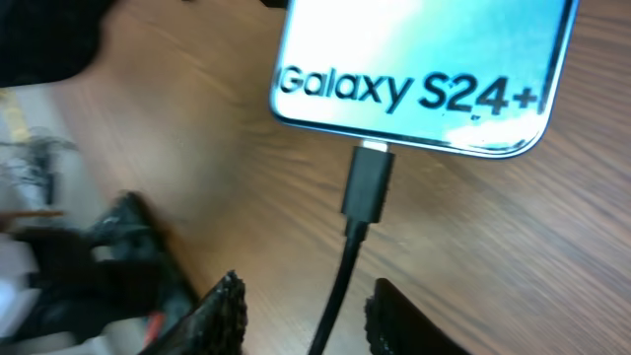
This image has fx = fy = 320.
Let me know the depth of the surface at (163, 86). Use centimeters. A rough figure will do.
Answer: 50 cm
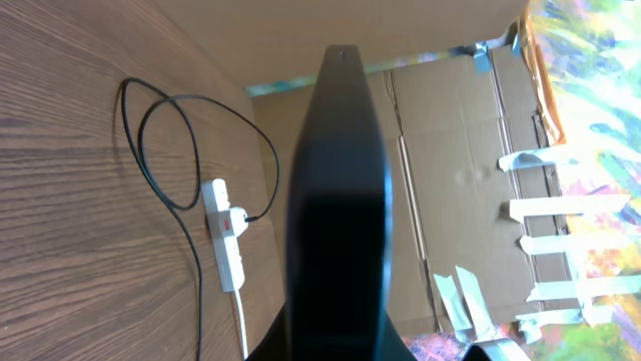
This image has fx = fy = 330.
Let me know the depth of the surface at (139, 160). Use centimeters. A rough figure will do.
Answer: 41 cm
